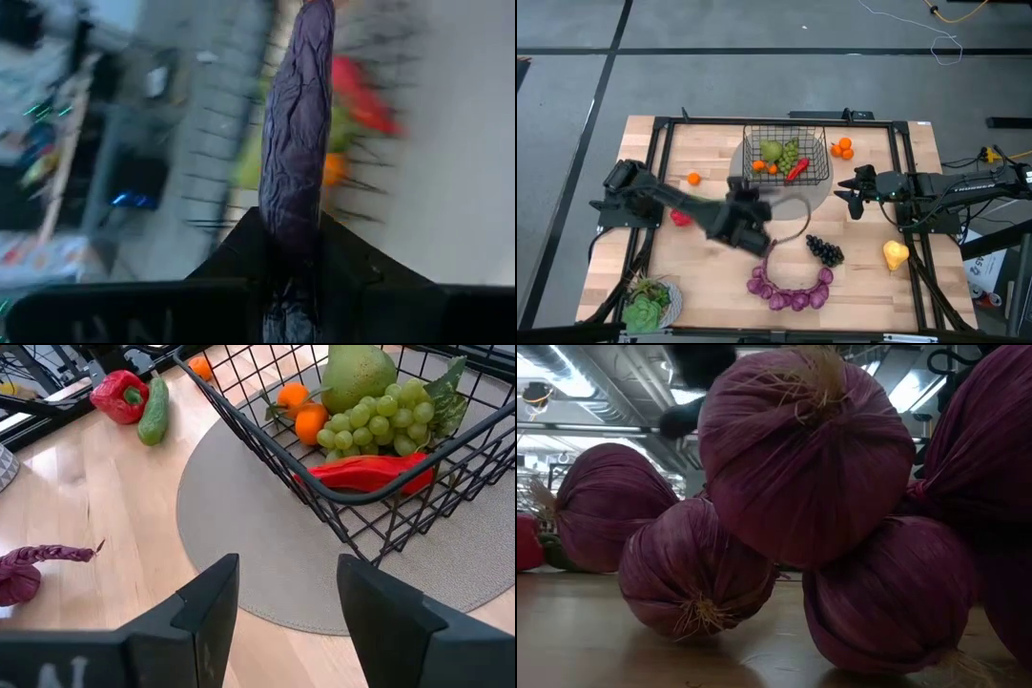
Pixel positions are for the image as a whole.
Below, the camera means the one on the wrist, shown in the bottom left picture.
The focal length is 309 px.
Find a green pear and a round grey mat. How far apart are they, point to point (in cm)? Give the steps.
Green pear: pixel (357, 372), depth ~ 30.1 cm
Round grey mat: pixel (241, 526), depth ~ 31.4 cm
Difference across the image ~ 19.0 cm
Depth difference = 31.4 - 30.1 = 1.3 cm
Total distance = sqrt(difference across the image**2 + depth difference**2) = sqrt(19.0**2 + 1.3**2) = 19.0 cm
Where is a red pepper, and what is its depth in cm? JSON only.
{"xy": [120, 396], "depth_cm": 48.6}
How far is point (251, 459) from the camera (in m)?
0.374
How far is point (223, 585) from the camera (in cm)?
8.1
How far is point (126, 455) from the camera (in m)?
0.466
